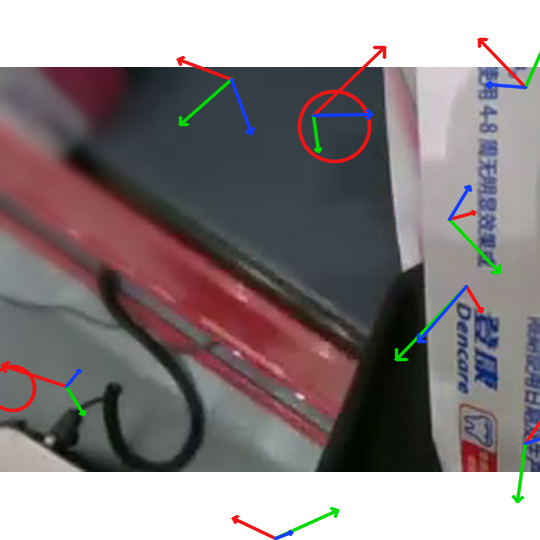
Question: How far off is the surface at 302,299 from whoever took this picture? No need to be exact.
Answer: 28cm

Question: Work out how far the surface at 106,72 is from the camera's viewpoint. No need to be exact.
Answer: 30cm

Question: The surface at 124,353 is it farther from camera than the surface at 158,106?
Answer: Yep

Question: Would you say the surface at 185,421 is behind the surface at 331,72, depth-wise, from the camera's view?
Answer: Yep

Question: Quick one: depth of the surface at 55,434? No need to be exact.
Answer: 120cm

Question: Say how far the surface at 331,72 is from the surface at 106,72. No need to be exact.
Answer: 8cm

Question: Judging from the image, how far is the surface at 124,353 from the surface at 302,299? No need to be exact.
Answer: 97cm

